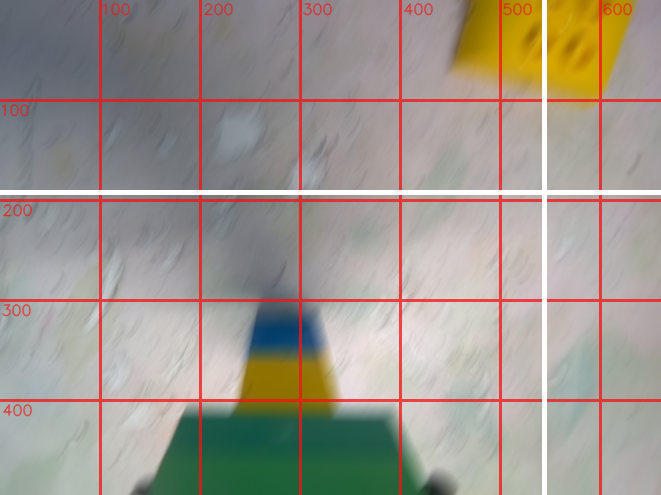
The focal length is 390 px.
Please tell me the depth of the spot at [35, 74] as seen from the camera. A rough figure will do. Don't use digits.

Fifteen centimetres

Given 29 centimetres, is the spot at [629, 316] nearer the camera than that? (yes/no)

Yes

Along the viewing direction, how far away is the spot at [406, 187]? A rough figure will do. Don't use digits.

Seventeen centimetres

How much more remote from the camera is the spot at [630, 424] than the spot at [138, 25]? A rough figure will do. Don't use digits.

Six centimetres

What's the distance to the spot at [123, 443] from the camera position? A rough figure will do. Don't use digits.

Eighteen centimetres

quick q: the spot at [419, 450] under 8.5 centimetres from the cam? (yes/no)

No

